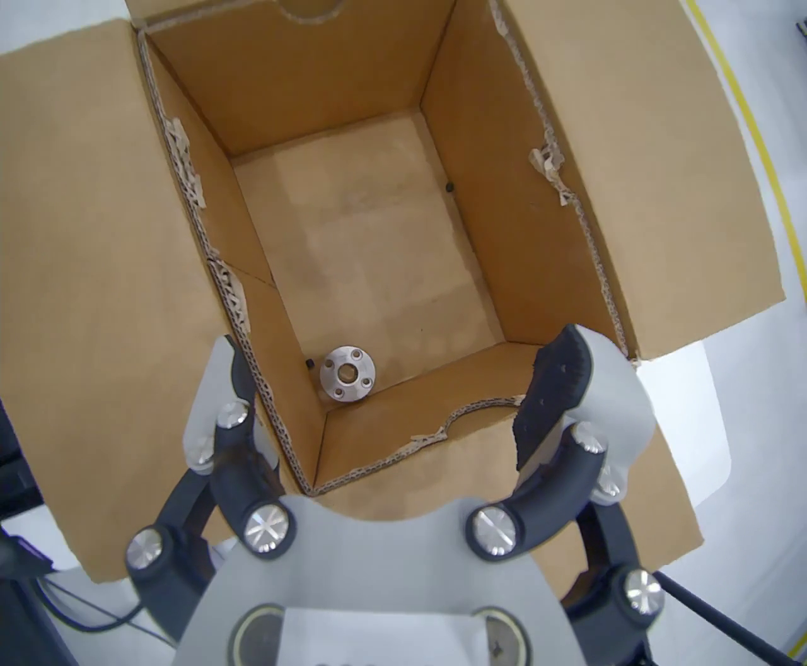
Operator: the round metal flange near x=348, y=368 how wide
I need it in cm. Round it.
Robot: I'd say 6 centimetres.
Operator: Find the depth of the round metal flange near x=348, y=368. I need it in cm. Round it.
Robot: Roughly 31 centimetres.
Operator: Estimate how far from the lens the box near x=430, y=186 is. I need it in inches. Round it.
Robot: Around 13 inches.
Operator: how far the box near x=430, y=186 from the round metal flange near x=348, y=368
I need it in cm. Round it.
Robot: approx 22 centimetres
